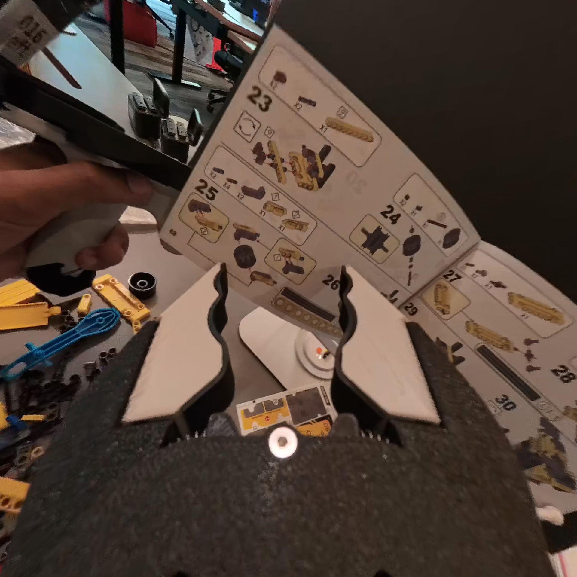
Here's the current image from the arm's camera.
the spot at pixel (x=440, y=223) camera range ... 6.1 inches.
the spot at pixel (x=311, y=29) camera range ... 6.3 inches.
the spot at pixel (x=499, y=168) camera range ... 6.2 inches.
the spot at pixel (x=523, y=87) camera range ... 5.9 inches.
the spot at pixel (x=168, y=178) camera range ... 5.6 inches.
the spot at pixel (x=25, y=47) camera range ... 5.1 inches.
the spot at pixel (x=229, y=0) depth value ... 90.3 inches.
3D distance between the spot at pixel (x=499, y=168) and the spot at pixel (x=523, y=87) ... 1.9 inches.
